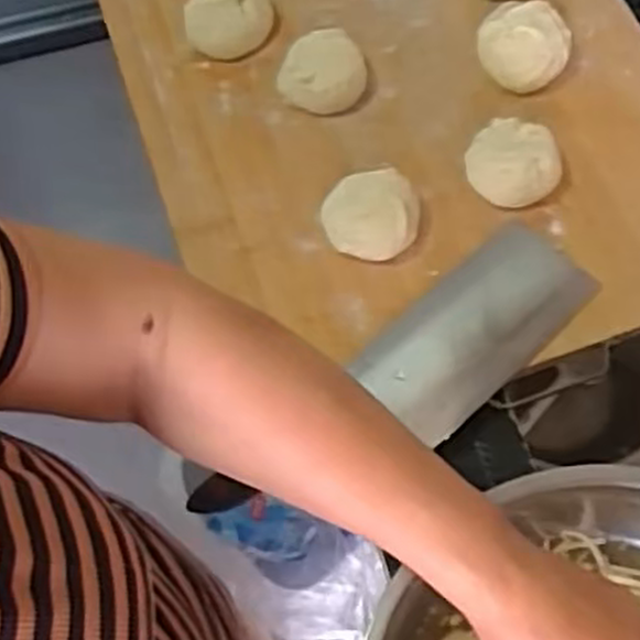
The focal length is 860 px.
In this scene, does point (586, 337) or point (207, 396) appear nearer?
point (207, 396)

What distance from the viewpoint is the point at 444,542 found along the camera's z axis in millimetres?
360

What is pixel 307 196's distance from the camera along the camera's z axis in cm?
62.4

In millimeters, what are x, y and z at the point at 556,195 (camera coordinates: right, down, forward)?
(169, -89, 619)

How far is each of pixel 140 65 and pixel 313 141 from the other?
6.56 inches

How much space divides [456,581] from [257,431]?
0.340 ft

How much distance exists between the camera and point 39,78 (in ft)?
5.40

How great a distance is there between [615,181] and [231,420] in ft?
1.27

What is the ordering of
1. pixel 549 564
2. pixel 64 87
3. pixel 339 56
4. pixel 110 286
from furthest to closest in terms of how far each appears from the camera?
1. pixel 64 87
2. pixel 339 56
3. pixel 549 564
4. pixel 110 286

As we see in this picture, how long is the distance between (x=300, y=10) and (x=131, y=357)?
0.46 meters

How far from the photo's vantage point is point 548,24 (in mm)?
632

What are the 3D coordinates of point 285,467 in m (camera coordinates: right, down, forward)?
(-0.015, 0.063, 0.369)

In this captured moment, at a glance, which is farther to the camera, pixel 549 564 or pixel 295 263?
pixel 295 263

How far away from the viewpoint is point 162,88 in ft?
2.25

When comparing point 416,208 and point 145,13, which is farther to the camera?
point 145,13

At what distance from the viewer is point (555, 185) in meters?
0.61

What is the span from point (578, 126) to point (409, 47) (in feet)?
0.48

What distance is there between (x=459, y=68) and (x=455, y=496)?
1.354 ft

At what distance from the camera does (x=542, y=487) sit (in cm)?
47.2

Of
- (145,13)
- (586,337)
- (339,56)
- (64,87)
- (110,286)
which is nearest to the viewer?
(110,286)

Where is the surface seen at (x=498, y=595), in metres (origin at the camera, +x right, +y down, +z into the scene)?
(0.073, 0.114, 0.355)

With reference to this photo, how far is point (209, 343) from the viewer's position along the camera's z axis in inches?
14.26

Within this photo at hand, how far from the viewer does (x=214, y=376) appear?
362 millimetres
